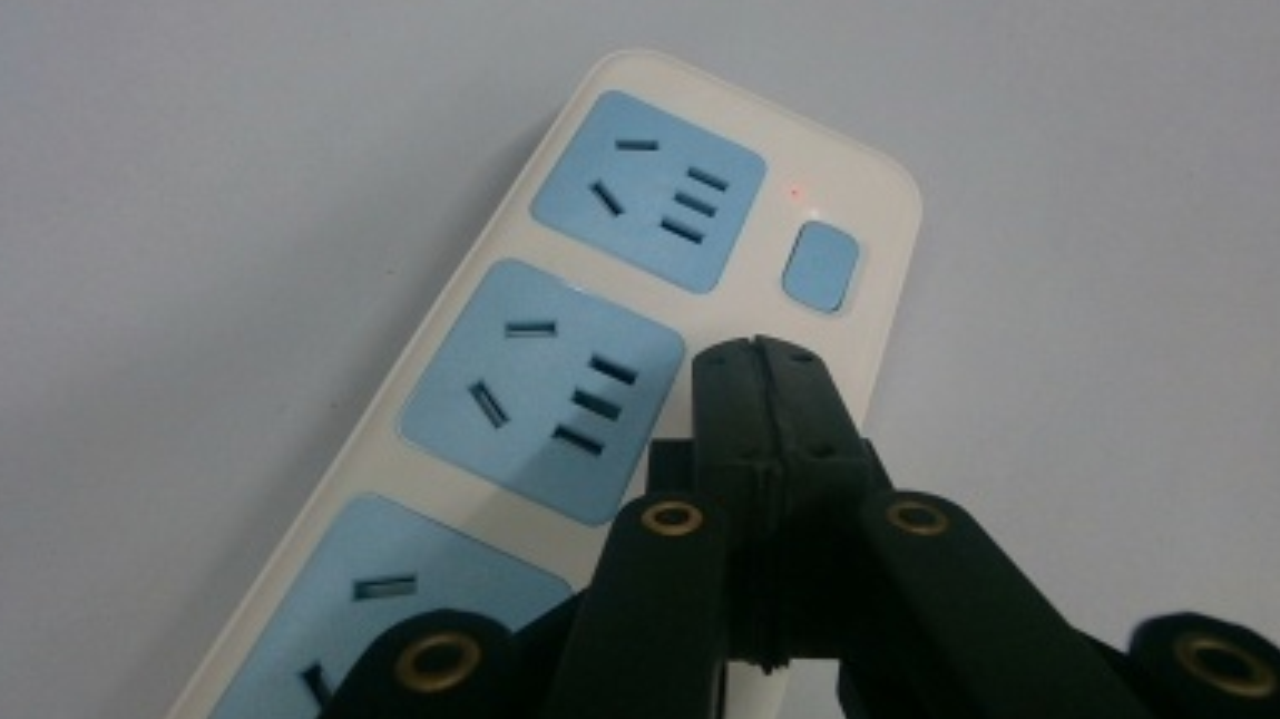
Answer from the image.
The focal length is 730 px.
The camera is separated from the blue switch at column 820, row 269 by 5 in.
